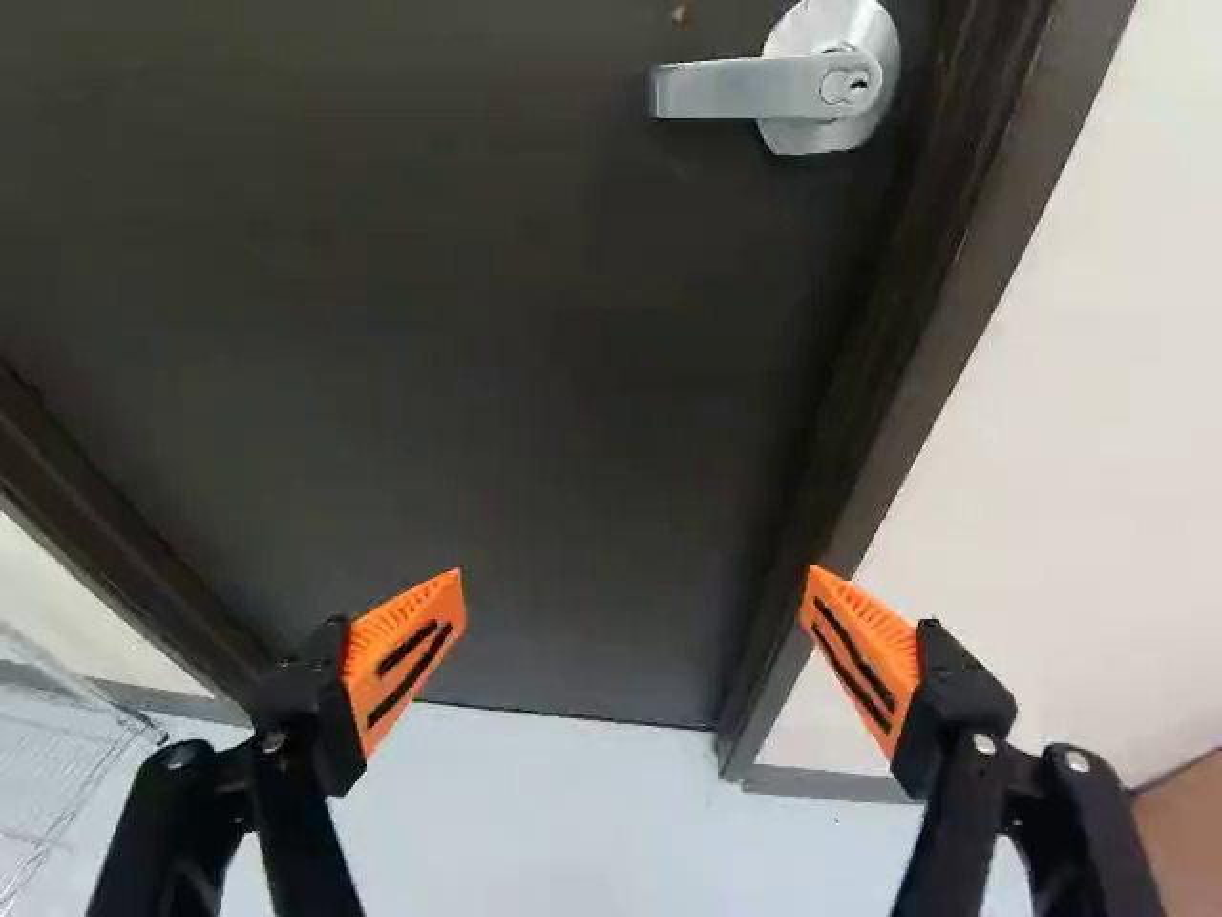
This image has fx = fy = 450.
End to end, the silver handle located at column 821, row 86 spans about 0.119 meters.
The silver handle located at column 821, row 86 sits 0.230 meters from the camera.
